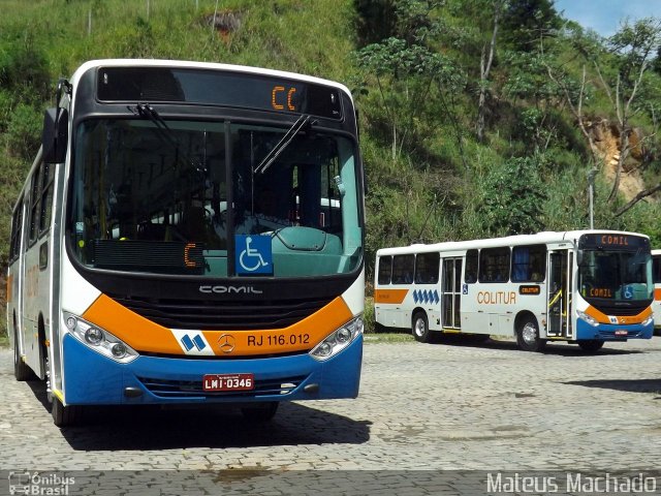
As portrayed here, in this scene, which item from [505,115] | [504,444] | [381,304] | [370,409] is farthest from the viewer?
[505,115]

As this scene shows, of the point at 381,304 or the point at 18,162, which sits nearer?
the point at 381,304

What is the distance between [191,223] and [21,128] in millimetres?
34595

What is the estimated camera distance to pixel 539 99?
55.1 m

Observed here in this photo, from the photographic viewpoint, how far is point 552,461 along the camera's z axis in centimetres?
877

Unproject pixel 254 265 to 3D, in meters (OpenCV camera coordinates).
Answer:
(-0.69, 0.16, 9.09)

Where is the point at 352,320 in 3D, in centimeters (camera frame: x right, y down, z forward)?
(21, 70, 957)

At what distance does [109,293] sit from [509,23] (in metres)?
55.2

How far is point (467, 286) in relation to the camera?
26812mm

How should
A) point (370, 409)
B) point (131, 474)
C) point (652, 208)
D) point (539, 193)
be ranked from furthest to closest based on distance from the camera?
point (652, 208) → point (539, 193) → point (370, 409) → point (131, 474)

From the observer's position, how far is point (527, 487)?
745cm

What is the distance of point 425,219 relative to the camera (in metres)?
43.1

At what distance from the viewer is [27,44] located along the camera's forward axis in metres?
46.4

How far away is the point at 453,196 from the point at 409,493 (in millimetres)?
39645

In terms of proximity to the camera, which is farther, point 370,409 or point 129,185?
point 370,409

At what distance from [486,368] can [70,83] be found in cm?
1176

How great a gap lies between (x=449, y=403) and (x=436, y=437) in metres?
3.10

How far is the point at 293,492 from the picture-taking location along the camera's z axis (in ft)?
23.8

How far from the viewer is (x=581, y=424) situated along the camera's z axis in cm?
1127

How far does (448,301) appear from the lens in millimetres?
27672

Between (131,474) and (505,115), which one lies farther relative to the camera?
(505,115)

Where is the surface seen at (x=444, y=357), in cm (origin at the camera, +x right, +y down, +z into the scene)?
(259, 248, 2266)

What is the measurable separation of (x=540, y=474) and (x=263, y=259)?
3081mm
